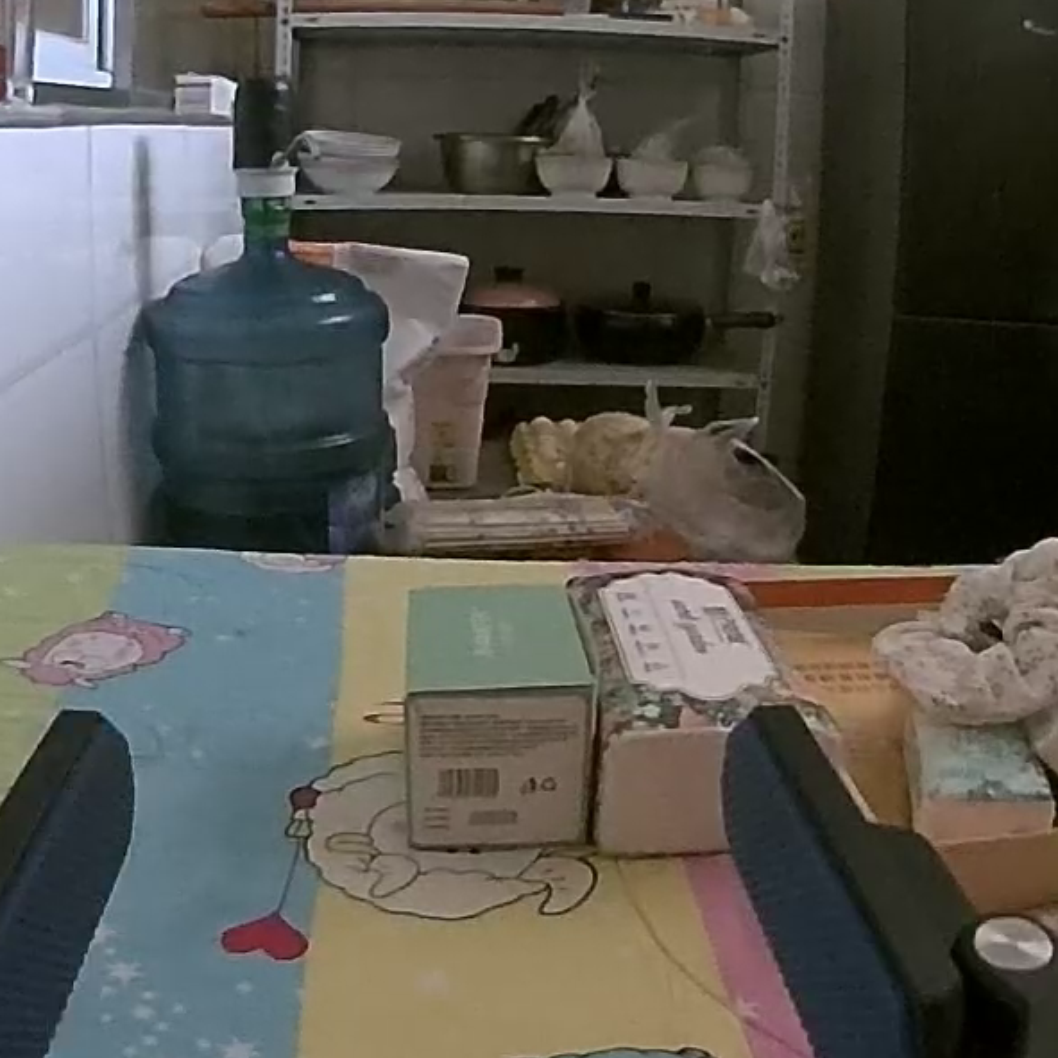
Vertical direction of the dark fridge at (978,79) from the green box at (500,686) in the frame: up
With the green box at (500,686) as the reference, the dark fridge at (978,79) lies to the right in the picture.
toward the dark fridge at (978,79), the camera-relative depth direction for the green box at (500,686): farther
